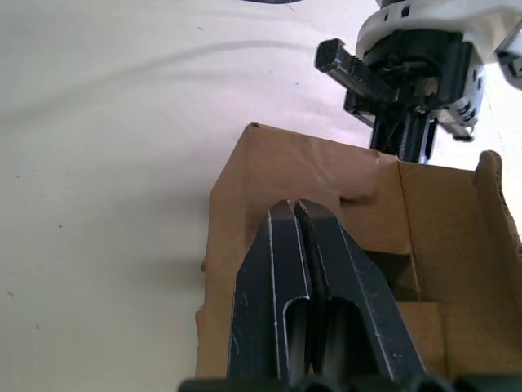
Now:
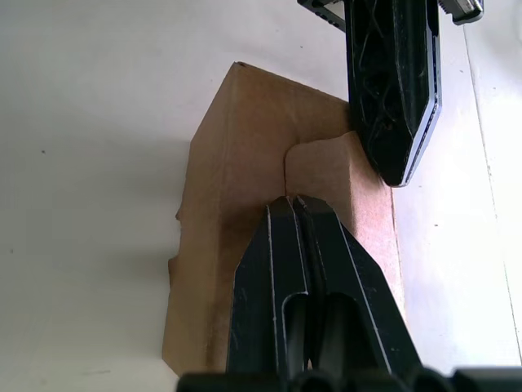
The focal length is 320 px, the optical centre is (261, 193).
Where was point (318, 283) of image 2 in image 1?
on the gripper
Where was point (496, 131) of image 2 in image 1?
[512, 135]
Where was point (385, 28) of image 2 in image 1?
moved
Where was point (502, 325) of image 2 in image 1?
out of view
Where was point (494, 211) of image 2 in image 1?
out of view
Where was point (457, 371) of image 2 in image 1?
on the gripper
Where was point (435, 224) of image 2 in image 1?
hidden
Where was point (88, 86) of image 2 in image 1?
[98, 166]
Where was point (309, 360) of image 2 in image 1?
on the gripper
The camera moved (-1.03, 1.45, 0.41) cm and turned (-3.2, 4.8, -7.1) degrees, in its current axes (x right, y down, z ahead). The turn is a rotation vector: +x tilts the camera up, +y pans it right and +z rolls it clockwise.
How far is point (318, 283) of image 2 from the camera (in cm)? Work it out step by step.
Same point in image 1: it moves with the camera, so can't triangulate
Depth ≈ 6.3 cm
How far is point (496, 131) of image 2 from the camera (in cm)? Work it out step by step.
Same point in image 1: (512, 135)
Lens distortion: small
Corrected for the turn = (512, 135) rotated by (3.2, -4.8, 7.1) degrees = (479, 149)
Shift in y = 149 − 131 = 18 px
Pixels from centre = 149 − 193 = -44 px
Depth = (focal length × move down − pixels from centre × move ahead) / shift = (320 × 1.45 − (-44) × 0.41) / 18 = (464 − (-18.04)) / 18 = 482.04 / 18 = 26.8 cm
